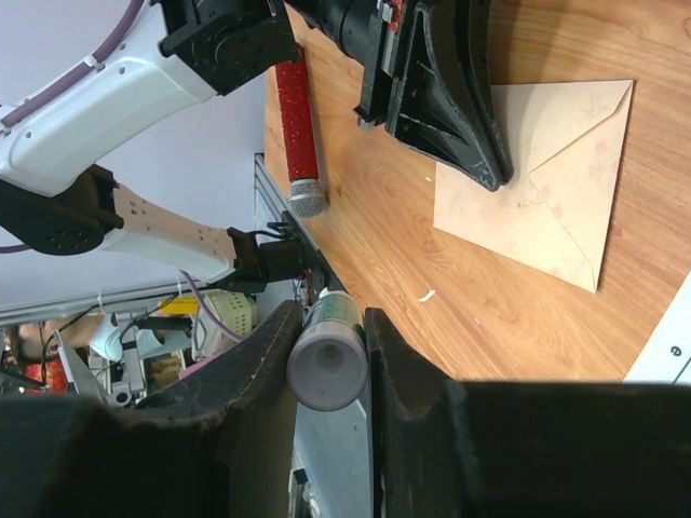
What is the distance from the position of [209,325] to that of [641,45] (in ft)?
3.225

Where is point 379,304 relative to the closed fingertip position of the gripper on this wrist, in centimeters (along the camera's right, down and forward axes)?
(4.2, 3.4, 37.2)

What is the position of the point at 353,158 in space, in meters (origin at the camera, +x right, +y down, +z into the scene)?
(0.009, -0.114, 0.525)

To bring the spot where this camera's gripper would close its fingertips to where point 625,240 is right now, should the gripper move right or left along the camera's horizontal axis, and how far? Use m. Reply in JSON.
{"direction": "right", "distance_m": 0.150}

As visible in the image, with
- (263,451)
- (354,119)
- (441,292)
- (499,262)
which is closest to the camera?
(263,451)

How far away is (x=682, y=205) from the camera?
21.0 cm

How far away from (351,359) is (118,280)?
99.4cm

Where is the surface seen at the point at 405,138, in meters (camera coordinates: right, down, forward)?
(0.042, -0.083, 0.320)

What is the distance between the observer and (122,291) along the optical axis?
99.8cm

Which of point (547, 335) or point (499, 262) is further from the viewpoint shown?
point (499, 262)

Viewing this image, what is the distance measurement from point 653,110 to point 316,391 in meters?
0.211

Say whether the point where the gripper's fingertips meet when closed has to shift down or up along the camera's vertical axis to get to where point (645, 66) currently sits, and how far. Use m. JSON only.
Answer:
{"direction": "up", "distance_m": 0.109}

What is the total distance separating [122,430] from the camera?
42 mm

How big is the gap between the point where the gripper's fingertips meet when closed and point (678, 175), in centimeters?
17.7

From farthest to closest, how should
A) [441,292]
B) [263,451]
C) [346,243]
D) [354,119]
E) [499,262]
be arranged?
[346,243] > [354,119] > [441,292] > [499,262] > [263,451]

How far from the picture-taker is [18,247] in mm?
526

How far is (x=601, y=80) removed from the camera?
0.237 m

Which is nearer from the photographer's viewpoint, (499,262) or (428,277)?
(499,262)

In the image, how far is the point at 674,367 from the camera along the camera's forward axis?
0.733 feet

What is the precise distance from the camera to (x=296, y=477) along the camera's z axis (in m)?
0.928

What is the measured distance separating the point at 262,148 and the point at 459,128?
713 millimetres

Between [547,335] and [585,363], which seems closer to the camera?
[585,363]

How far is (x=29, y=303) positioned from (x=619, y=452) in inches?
43.95

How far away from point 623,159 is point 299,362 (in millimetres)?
209

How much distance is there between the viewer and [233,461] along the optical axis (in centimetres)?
6.6

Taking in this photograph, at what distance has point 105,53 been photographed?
32.4 cm

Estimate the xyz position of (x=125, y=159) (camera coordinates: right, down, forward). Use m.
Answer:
(-0.402, -0.183, 0.849)
